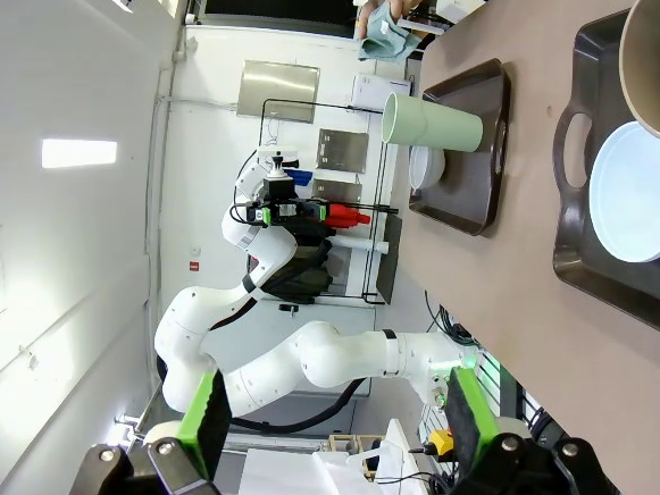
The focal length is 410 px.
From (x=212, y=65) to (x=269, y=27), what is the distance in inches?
28.25

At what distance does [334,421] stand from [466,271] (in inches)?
193.40

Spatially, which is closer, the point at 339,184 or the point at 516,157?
the point at 516,157

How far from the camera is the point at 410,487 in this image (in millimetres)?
989

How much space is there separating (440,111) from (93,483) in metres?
0.66

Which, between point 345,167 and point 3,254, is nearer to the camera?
point 3,254

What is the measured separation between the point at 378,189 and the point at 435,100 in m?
3.55

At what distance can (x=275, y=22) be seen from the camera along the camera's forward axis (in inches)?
152.16

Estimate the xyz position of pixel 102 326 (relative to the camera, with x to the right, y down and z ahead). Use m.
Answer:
(-1.914, 0.651, 3.068)

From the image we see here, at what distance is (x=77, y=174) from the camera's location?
253.5cm

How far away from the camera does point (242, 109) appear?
4120 millimetres

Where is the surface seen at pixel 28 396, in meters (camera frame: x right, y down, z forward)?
(-1.856, 0.900, 1.938)

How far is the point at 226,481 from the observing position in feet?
9.58

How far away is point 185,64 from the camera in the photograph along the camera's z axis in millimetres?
3955

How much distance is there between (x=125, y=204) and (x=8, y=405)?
2.14 meters

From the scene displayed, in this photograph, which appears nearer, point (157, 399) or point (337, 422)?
point (157, 399)

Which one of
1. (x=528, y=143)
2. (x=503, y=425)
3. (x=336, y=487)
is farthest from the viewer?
(x=336, y=487)

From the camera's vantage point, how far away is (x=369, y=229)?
4.45 meters

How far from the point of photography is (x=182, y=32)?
3859 millimetres

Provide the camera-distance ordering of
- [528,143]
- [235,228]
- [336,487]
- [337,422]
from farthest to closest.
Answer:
[337,422] → [336,487] → [235,228] → [528,143]

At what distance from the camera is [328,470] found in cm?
106.9

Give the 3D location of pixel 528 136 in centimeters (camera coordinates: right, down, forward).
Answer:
(27.6, -15.6, 51.6)

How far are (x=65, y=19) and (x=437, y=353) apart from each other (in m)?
2.77
